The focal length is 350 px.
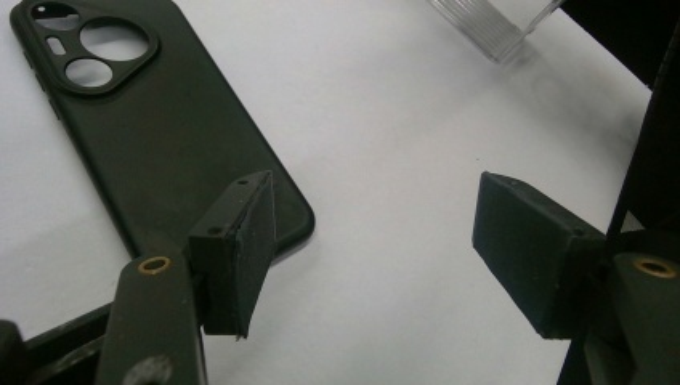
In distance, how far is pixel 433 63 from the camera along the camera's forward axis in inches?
11.31

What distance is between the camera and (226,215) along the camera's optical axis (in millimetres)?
78

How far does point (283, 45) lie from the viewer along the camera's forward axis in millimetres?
229

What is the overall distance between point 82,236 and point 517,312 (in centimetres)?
22.3

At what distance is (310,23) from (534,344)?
25.3 centimetres

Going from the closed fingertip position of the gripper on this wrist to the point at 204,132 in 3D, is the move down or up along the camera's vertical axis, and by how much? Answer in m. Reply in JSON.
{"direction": "up", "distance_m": 0.035}

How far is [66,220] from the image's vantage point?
0.451ft

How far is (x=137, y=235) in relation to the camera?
13.7cm

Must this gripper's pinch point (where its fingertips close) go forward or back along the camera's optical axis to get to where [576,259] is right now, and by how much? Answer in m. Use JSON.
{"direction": "back", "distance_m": 0.040}

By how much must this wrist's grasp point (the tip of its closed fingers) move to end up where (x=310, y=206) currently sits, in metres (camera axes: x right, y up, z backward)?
(-0.025, -0.001, -0.070)

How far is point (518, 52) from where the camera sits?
0.355 metres

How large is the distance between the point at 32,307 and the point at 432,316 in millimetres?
169

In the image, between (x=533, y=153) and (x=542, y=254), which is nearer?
(x=542, y=254)

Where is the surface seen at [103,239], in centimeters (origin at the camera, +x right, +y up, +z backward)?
(-9.5, -1.9, -13.9)

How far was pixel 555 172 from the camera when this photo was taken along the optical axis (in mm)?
283

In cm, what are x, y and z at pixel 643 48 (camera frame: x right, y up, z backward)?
(37.2, 17.4, -42.0)

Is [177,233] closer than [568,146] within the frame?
Yes

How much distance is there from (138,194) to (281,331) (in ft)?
0.273

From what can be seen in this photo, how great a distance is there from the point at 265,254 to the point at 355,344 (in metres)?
0.087

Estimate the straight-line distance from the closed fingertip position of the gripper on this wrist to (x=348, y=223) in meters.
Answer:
0.075

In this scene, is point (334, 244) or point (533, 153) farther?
point (533, 153)

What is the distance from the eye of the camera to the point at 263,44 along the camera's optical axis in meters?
0.223

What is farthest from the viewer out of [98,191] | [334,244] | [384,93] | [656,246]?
[656,246]

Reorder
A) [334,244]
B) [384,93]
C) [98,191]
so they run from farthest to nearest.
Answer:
[384,93] → [334,244] → [98,191]

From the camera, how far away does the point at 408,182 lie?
21.6cm

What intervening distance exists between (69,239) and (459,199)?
20.6 centimetres

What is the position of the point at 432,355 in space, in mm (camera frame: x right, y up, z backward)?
(46, -80, -170)
